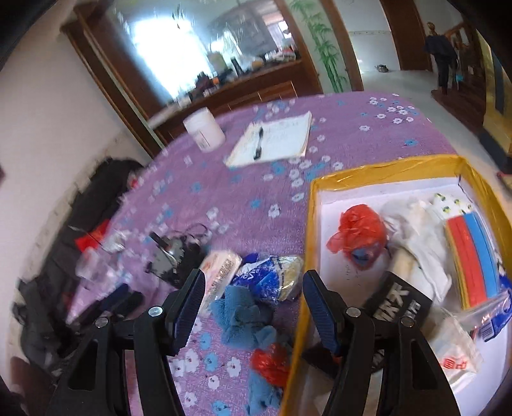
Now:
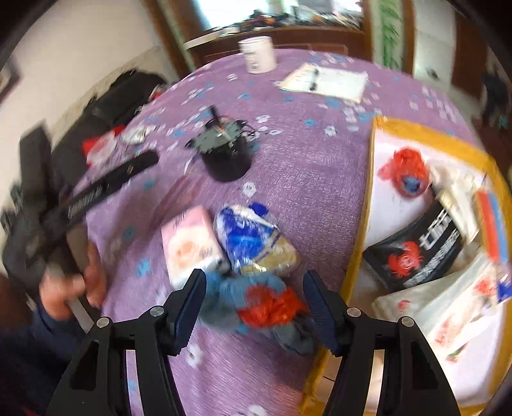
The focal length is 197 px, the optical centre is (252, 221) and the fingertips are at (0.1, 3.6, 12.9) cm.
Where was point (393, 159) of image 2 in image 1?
[340, 226]
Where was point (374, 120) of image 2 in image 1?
[313, 183]
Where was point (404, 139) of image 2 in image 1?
[351, 188]
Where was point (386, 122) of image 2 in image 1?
[326, 179]
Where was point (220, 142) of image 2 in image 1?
[169, 265]
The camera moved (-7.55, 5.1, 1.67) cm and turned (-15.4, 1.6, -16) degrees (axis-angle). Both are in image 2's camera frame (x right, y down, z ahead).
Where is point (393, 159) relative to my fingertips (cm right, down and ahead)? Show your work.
Match in image 1: (340, 226)
Lens distortion: too large to triangulate
Depth by eye ≈ 17.0 cm
Right of the camera ≈ 15.6 cm
Down from the camera ≈ -6.8 cm
Offset = (right, down, depth) - fingertips = (15.6, -6.8, 17.0) - (0.1, 3.6, 12.9) = (15.5, -10.4, 4.1) cm
Would the fingertips close on that exact spot? no
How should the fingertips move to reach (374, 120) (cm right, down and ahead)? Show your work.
Match in image 1: (313, 183)
Lens distortion: too large to triangulate
Depth by eye ≈ 19.0 cm
Right of the camera ≈ 15.4 cm
Down from the camera ≈ -12.8 cm
Offset = (right, down, depth) - fingertips = (15.4, -12.8, 19.0) - (0.1, 3.6, 12.9) = (15.3, -16.4, 6.1) cm
Would the fingertips close on that exact spot? no
